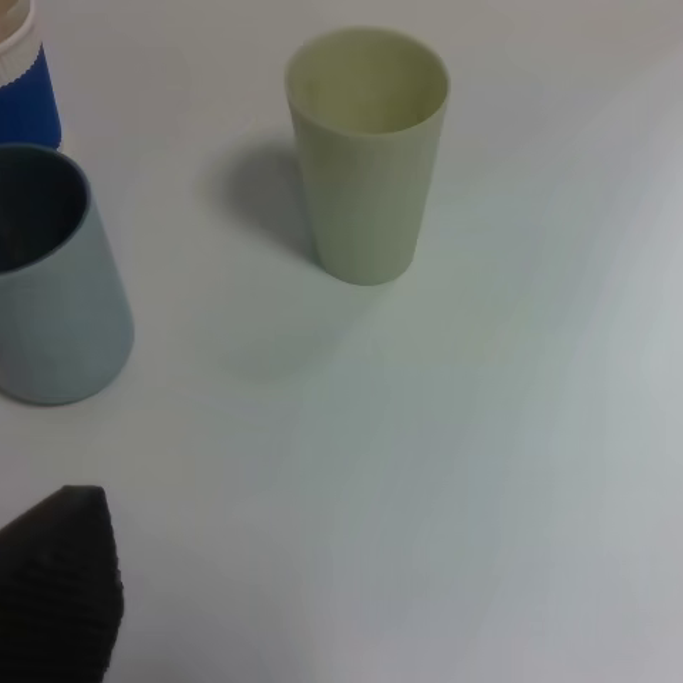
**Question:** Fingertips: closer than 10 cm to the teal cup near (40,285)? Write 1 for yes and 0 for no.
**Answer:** 0

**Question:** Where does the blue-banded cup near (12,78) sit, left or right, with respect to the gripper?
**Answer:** left

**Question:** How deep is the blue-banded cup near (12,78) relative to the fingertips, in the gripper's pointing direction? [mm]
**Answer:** 335 mm

